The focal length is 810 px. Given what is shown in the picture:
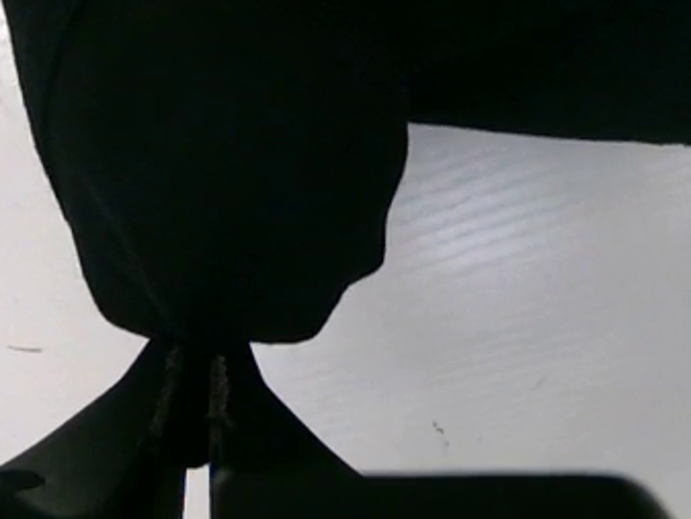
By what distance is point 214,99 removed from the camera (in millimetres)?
156

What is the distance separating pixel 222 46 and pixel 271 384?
0.147 m

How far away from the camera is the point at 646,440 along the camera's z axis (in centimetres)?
28.8

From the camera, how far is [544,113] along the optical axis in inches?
8.79

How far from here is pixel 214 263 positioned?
0.150m

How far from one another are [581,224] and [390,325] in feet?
0.216

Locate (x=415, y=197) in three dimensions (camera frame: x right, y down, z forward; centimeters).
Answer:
(2.0, -1.9, 24.7)

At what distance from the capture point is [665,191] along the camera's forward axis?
0.246 metres

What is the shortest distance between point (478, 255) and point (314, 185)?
0.357 ft

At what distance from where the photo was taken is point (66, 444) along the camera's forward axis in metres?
0.084

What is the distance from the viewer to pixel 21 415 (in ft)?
0.937

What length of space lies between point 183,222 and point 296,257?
23 mm

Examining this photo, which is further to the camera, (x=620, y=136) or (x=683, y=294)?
(x=683, y=294)

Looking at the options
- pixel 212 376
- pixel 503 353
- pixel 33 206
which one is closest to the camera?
pixel 212 376

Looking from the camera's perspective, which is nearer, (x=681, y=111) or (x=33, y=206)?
(x=681, y=111)

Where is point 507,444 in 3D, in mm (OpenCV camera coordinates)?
(55, 63, 290)

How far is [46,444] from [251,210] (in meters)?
0.077

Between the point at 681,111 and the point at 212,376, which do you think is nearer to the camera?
the point at 212,376

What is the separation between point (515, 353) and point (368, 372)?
0.048m

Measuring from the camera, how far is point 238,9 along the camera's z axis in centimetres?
16.1

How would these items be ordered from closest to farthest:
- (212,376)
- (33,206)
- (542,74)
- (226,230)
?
(212,376), (226,230), (542,74), (33,206)

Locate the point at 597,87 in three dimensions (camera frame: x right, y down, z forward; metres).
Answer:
(0.065, -0.045, 0.219)

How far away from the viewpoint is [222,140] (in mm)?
155
